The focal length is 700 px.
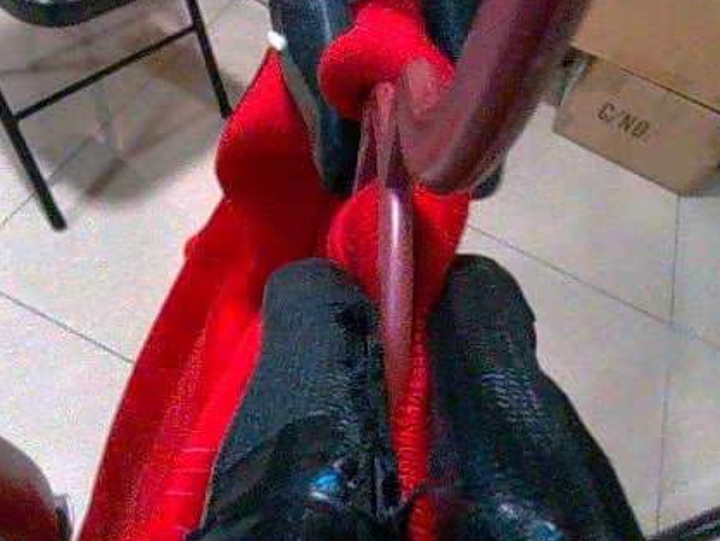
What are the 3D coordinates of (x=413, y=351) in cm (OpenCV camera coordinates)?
(0.6, 0.9, 7.5)

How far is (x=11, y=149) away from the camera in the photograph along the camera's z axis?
1106mm

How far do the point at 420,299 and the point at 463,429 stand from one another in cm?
1.9

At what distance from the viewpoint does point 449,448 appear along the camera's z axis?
6.5 cm

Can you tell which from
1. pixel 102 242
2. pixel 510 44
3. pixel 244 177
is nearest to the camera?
pixel 510 44

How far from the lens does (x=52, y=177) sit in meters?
1.082

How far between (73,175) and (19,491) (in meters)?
0.750

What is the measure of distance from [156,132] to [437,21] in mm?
1092

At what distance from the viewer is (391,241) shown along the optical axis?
79 mm

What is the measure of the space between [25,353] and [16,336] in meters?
0.029

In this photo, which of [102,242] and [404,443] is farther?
[102,242]

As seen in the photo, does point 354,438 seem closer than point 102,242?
Yes

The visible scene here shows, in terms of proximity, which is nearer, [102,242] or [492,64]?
[492,64]

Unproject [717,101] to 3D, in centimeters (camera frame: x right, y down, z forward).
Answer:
(65.0, -30.9, 126.8)

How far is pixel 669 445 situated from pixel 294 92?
1081 mm

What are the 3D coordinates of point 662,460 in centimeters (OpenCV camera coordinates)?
(44.4, 27.8, 106.0)

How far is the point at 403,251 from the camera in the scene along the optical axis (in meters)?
0.078

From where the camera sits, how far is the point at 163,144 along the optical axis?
3.840ft

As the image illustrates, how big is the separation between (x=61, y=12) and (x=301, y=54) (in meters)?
0.837

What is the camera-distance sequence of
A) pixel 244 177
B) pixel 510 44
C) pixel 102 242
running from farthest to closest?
pixel 102 242 → pixel 244 177 → pixel 510 44

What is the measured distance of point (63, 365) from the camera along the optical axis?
3.012ft

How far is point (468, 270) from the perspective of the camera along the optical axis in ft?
0.272

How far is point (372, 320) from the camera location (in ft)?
0.244
